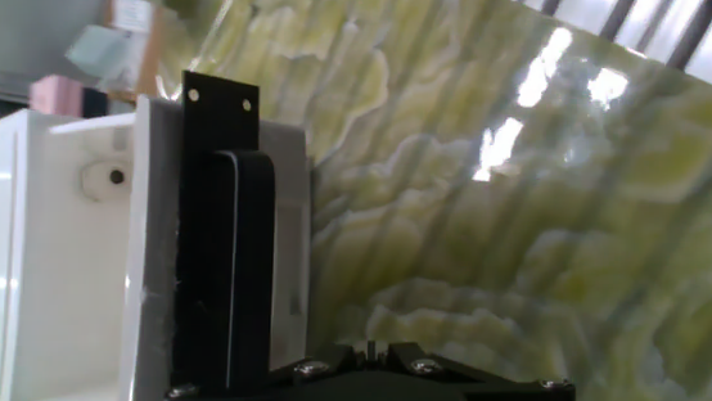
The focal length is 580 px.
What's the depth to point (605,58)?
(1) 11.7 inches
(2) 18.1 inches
1
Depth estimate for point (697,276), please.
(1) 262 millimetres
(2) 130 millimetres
1
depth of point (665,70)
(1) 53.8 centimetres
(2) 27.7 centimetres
2
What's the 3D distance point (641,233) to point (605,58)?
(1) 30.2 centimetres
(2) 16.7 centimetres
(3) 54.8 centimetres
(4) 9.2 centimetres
4
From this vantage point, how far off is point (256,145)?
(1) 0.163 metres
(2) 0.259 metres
2
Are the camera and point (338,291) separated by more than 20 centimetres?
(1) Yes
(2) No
1
